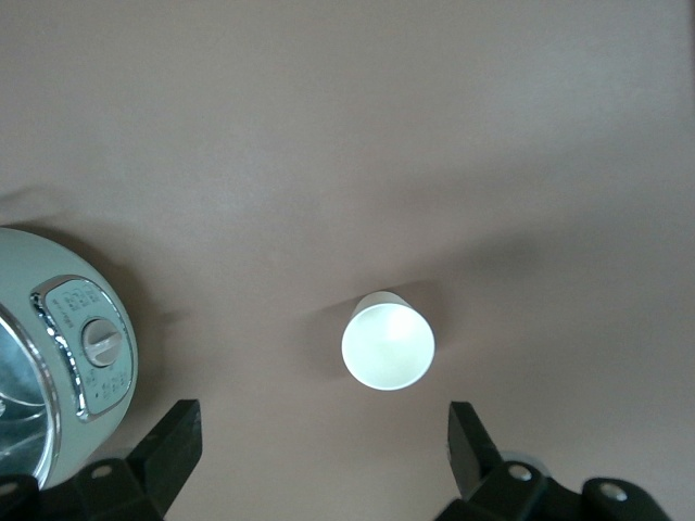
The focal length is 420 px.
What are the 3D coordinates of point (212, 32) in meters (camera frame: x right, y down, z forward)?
(-0.128, -0.215, 0.384)

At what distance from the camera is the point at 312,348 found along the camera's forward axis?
0.44 metres

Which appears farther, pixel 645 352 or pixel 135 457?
pixel 645 352

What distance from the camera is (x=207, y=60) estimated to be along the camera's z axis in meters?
0.39

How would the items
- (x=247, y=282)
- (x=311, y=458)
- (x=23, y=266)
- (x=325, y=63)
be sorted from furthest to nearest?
(x=311, y=458) → (x=247, y=282) → (x=325, y=63) → (x=23, y=266)

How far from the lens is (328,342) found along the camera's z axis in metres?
0.44

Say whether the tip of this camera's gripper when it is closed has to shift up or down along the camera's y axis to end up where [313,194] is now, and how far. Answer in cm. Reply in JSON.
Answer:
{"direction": "up", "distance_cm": 13.1}

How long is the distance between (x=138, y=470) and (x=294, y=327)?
32.3 cm

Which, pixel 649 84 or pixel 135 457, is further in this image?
pixel 649 84

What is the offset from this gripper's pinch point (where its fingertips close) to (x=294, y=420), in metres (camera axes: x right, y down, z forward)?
(-0.050, 0.106, 0.291)

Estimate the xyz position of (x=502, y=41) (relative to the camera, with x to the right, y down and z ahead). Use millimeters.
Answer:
(140, -207, 386)

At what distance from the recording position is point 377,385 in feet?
1.17

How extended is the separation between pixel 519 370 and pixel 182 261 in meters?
0.37

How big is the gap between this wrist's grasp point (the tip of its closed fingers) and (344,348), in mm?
190

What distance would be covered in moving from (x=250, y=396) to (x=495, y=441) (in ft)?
0.89

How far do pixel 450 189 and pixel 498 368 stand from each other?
19.6cm

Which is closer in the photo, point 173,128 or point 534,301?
point 173,128

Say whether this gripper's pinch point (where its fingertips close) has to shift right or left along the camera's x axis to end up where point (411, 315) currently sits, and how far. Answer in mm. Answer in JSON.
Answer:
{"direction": "right", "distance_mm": 60}

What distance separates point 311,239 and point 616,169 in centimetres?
30.5

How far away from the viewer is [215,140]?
402mm

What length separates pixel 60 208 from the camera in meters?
0.41

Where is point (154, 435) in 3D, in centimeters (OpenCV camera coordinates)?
(-5.8, 5.1, 12.4)

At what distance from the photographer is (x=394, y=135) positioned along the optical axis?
0.40 meters

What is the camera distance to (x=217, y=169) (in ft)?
1.33

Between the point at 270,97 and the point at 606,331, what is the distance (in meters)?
0.41

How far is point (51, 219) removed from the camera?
416 mm

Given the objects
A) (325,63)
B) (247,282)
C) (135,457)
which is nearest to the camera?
(135,457)
